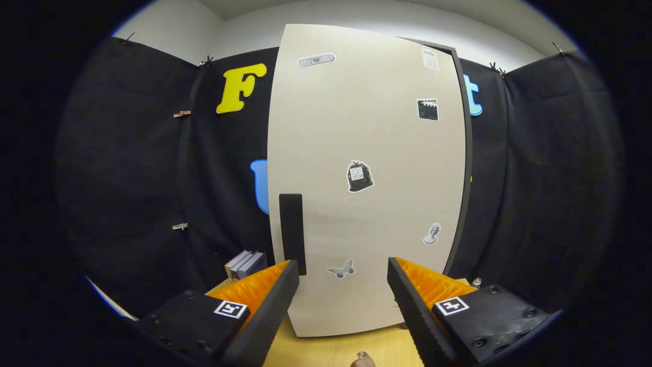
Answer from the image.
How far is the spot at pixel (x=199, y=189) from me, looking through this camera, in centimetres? 85.3 centimetres
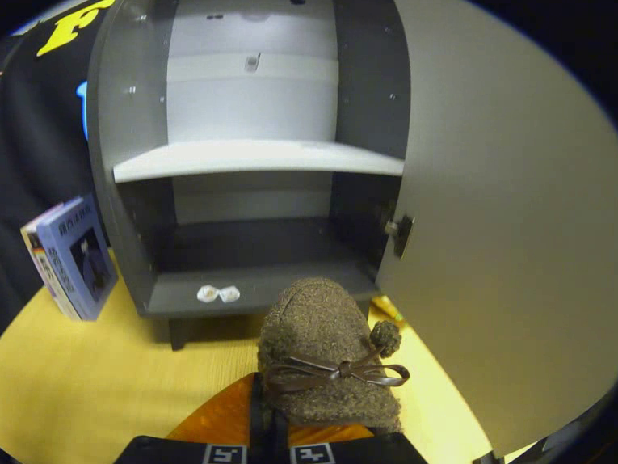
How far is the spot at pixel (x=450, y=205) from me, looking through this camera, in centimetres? 24.1 centimetres
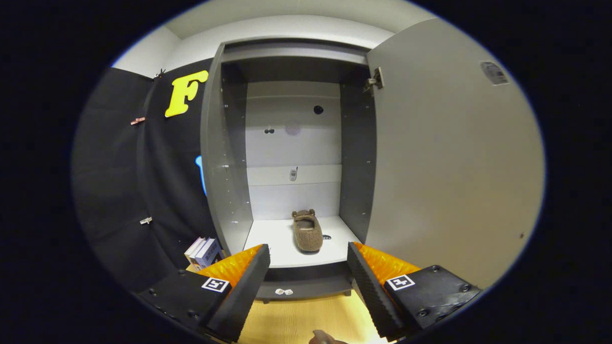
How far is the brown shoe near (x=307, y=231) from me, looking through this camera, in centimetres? 39.7 centimetres
